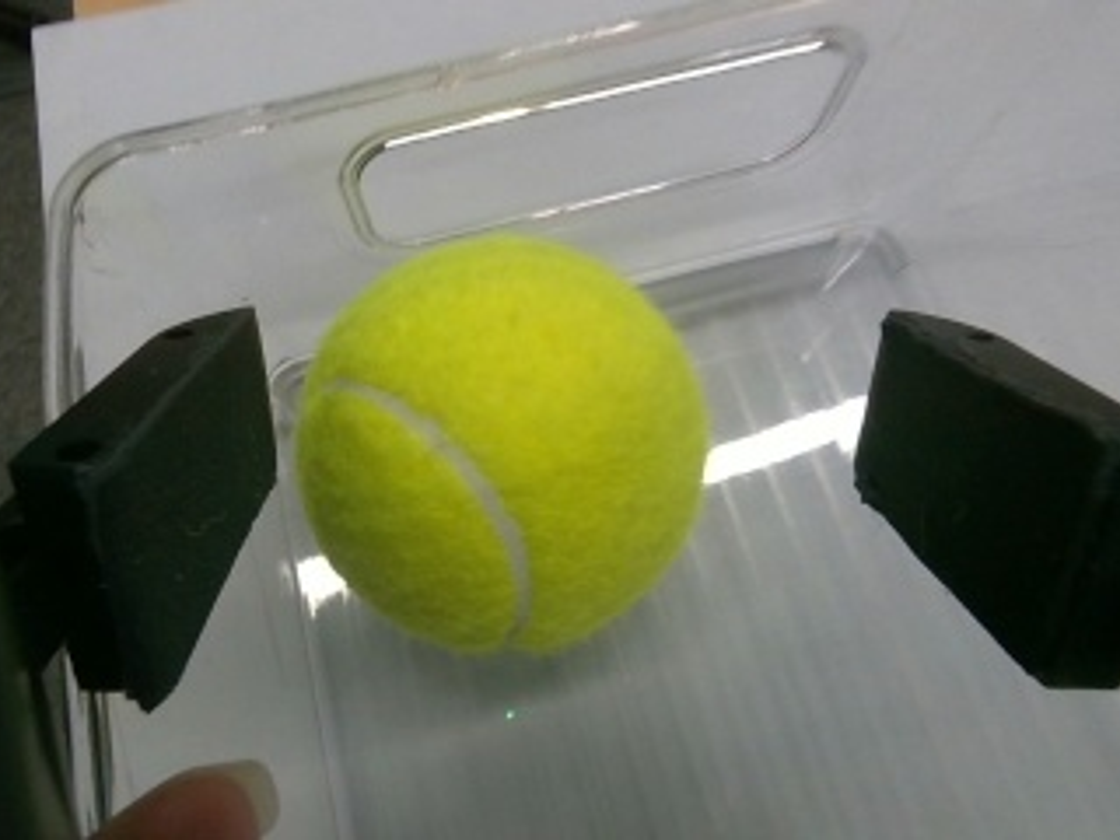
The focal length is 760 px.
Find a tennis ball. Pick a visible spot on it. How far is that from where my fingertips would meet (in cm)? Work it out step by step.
Where the fingertips would meet: pixel (551, 387), depth ≈ 10.8 cm
Tennis ball: pixel (505, 435), depth ≈ 9.7 cm
Ahead = object depth - fingertip depth = 9.7 - 10.8 = -1.1 cm
Right of the fingertips ≈ -0.6 cm
Down from the fingertips ≈ 0.7 cm
Distance = √(ahead² + right² + down²) = √((-1.1)² + (-0.6)² + 0.7²) = 1.4 cm
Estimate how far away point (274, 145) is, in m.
0.11
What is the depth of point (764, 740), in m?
0.14
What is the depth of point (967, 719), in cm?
14.5
